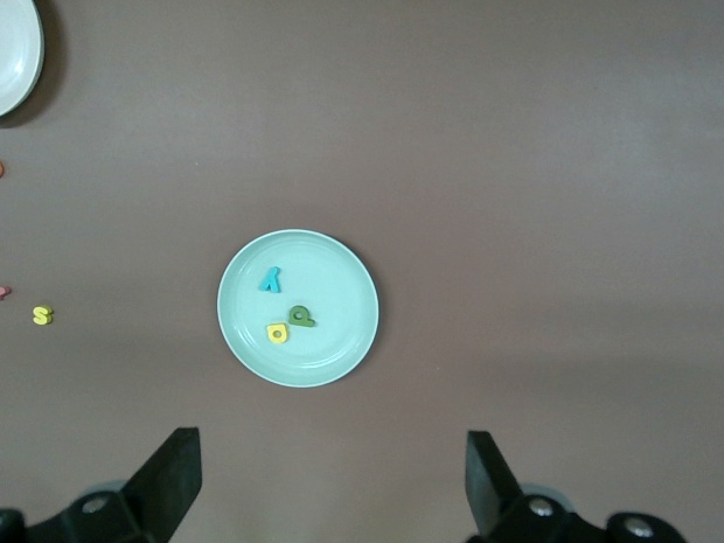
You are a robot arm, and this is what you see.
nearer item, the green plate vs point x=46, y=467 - the green plate
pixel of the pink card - not in frame
